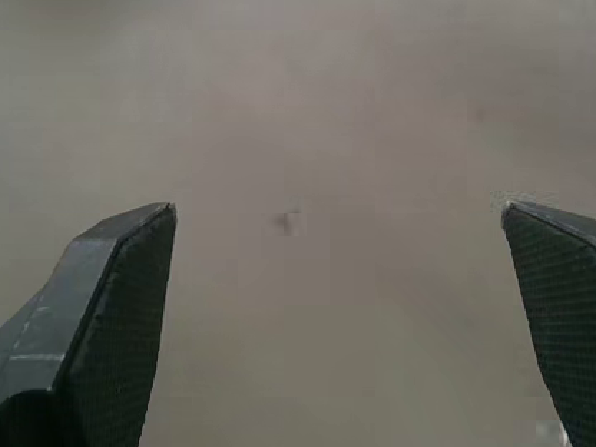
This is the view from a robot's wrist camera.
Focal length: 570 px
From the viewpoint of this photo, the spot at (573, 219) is 8.5 centimetres away.
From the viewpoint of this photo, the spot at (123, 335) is 7.2 centimetres away.
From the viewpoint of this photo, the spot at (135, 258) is 7.7 centimetres away.
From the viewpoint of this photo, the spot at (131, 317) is 7.4 centimetres away.
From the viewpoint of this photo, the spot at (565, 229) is 8.1 centimetres away.
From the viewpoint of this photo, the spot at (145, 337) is 8.1 centimetres away.
